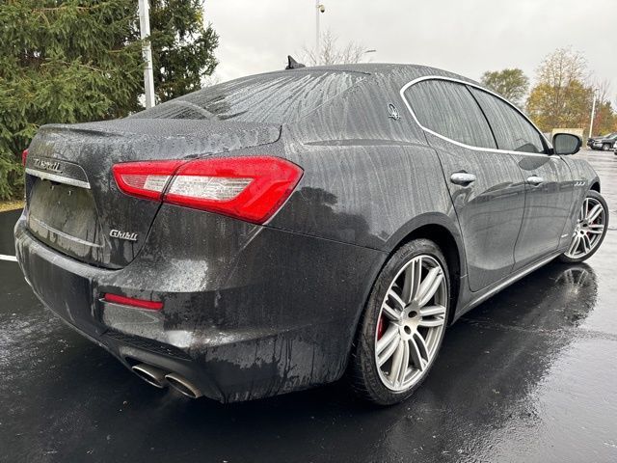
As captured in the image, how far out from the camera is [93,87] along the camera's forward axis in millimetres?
8523

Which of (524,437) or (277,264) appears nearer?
(277,264)

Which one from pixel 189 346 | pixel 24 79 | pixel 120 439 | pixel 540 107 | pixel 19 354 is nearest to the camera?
pixel 189 346

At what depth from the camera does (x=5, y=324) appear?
3.08 meters

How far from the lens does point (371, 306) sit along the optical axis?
1.94 metres

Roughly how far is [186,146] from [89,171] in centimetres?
41

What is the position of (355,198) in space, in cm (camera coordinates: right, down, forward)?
(18, -13, 182)

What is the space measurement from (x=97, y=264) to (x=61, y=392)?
949mm

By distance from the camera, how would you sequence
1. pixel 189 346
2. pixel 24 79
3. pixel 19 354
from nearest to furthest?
pixel 189 346, pixel 19 354, pixel 24 79

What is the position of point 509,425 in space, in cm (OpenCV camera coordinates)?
(88, 85, 208)

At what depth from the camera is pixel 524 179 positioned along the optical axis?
301 centimetres

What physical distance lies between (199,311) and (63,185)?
88 centimetres

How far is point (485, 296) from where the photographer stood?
9.28 feet

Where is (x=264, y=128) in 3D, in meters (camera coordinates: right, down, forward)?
(-0.16, -0.38, 1.76)

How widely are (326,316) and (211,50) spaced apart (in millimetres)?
11549

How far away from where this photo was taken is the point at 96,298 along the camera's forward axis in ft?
5.56

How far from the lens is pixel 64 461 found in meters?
1.83

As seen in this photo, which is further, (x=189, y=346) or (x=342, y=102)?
(x=342, y=102)

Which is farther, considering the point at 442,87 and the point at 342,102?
the point at 442,87

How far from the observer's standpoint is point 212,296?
155cm

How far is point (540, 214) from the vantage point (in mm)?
3281

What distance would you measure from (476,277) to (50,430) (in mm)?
2196

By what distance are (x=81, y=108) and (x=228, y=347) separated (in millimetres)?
8100
